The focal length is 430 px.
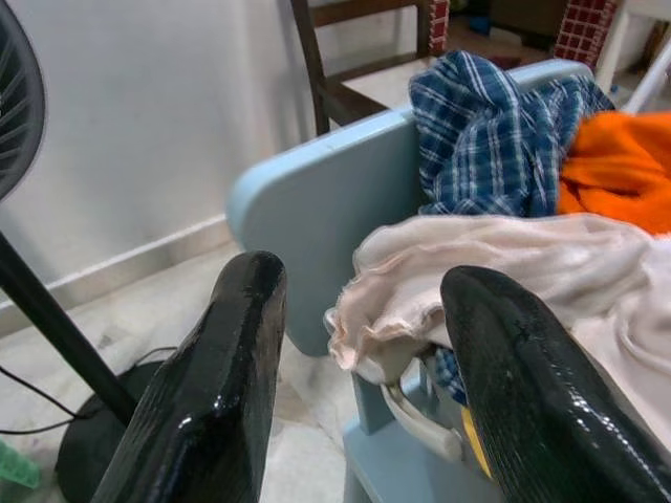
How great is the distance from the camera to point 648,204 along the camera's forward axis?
235 mm

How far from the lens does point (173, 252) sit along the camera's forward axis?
1098 mm

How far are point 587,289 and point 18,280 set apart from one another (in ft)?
2.055

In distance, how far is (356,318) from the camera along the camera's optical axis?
24.4cm

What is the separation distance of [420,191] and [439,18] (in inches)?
40.47

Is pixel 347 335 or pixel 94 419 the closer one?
pixel 347 335

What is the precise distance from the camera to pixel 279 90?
1.050 m

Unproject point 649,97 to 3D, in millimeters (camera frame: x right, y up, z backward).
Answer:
(574, 278, -779)

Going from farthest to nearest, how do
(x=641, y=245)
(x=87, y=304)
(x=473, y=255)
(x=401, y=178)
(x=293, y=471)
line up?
1. (x=87, y=304)
2. (x=293, y=471)
3. (x=401, y=178)
4. (x=473, y=255)
5. (x=641, y=245)

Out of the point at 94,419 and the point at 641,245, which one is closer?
the point at 641,245

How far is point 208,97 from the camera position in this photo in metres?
0.960

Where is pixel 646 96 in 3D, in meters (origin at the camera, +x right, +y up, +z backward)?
(0.562, 0.277, -0.771)

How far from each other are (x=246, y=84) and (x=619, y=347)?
39.13 inches

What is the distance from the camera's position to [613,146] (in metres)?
0.266

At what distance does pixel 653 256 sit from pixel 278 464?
2.561 feet

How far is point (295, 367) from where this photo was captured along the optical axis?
919 mm

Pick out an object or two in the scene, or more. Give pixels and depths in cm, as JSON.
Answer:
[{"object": "blue basket", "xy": [314, 221], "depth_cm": 32.0}]

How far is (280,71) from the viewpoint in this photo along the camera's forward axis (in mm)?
1028
